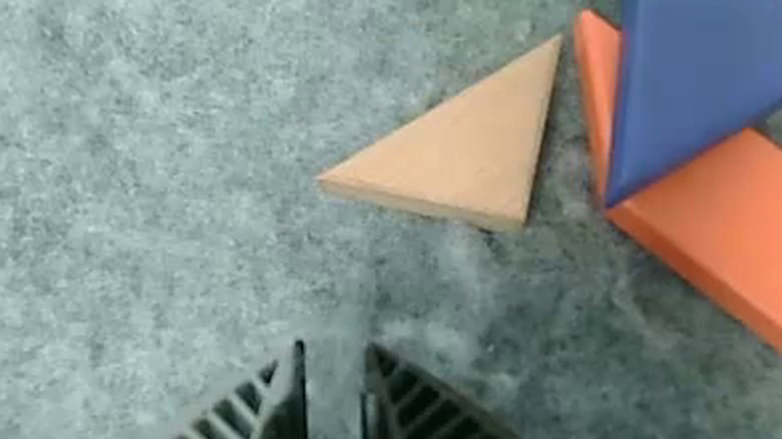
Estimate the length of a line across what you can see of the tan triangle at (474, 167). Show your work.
Physical size ≈ 2.4 cm
Opposite edges: (437, 104), (510, 228)
Apparent size = √((510 − 437)² + (228 − 104)²) = 144 px
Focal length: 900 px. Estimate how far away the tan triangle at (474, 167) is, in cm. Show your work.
Depth = focal length × physical size ÷ apparent size = 900 × 2.4 ÷ 144 = 15.0 cm
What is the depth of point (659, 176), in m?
0.137
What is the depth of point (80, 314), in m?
0.157
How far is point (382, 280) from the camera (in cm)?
15.5
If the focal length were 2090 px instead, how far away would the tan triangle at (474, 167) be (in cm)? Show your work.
Depth = focal length × physical size ÷ apparent size = 2090 × 2.4 ÷ 144 = 34.8 cm
